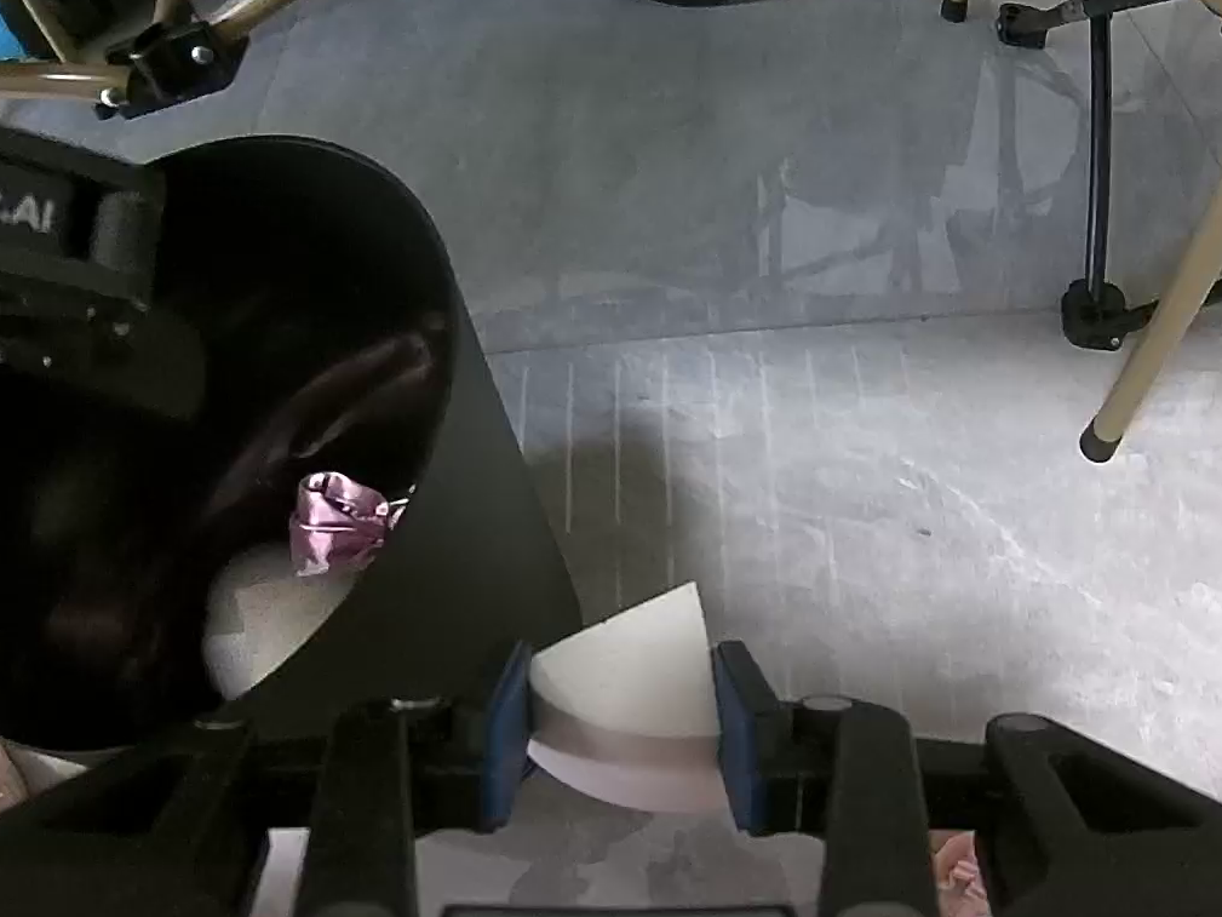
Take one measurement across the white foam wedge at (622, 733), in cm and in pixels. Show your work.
Actual size ≈ 2.9 cm
Edge pixels: (611, 617), (630, 808)
Apparent size = √((630 − 611)² + (808 − 617)²) = 192 px
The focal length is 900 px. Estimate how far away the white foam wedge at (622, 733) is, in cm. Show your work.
Depth = focal length × actual size ÷ apparent size = 900 × 2.9 ÷ 192 = 13.6 cm
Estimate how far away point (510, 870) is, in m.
0.421
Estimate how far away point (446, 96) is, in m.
0.695
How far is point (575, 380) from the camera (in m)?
0.552
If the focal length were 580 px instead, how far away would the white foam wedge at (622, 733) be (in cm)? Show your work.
Depth = focal length × actual size ÷ apparent size = 580 × 2.9 ÷ 192 = 8.8 cm
